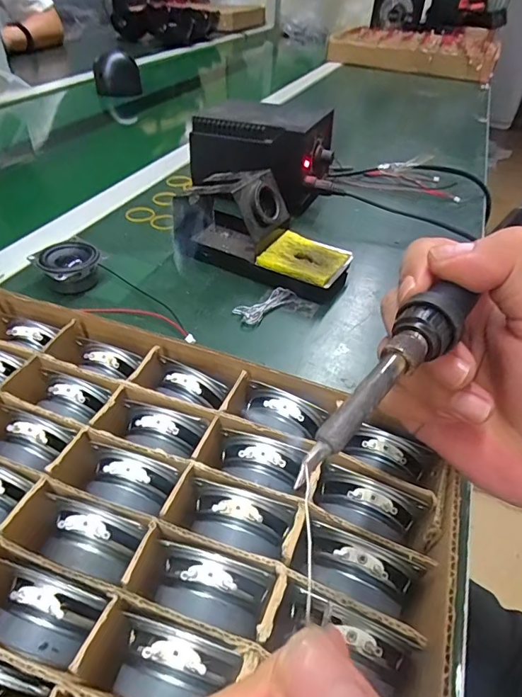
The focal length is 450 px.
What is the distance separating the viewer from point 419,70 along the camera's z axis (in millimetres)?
1195

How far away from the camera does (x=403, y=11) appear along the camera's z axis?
58.34 inches

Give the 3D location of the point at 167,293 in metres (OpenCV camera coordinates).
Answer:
(-0.081, -0.047, 0.385)

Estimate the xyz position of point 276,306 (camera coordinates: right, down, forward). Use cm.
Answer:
(1.4, -3.6, 38.0)

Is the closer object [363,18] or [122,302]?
[122,302]

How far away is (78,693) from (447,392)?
0.530 ft

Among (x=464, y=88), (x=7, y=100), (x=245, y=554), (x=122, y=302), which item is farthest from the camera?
(x=464, y=88)

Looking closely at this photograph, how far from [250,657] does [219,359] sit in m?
0.144

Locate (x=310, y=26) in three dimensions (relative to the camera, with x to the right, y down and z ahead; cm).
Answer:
(18.0, -117.6, 163.6)

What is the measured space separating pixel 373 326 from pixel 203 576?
0.839ft

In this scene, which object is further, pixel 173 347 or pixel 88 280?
pixel 88 280

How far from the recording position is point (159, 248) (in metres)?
0.442

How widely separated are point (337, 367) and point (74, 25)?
276.9 centimetres

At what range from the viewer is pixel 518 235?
15.4cm

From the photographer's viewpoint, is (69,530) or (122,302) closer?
(69,530)

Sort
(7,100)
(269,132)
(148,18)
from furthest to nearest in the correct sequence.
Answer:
(148,18) > (7,100) > (269,132)

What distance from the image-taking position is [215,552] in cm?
17.6

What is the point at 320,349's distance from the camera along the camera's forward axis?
1.140 feet

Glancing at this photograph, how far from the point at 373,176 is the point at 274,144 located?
19.4cm

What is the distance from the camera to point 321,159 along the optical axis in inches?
20.29

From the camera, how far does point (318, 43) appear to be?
5.586 feet

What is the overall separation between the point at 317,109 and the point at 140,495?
1.008 metres

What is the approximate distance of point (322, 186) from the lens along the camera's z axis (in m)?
0.494
